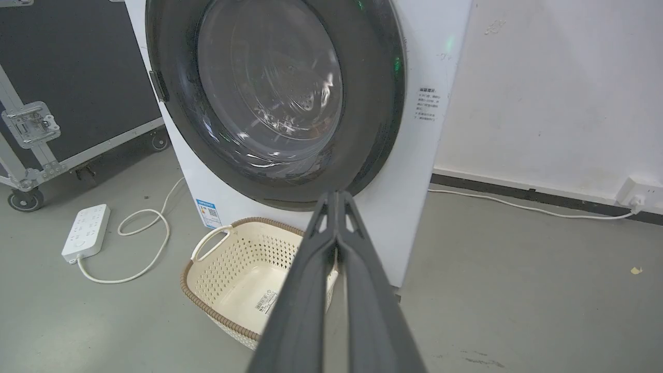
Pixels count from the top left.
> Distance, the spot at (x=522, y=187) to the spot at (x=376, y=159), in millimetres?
800 mm.
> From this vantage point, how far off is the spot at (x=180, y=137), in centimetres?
61.0 cm.
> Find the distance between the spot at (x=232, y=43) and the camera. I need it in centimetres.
46.5 cm.
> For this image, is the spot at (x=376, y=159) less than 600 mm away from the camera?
Yes.
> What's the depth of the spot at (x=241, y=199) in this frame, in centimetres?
65.5 cm.
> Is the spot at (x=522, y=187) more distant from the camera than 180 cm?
No.
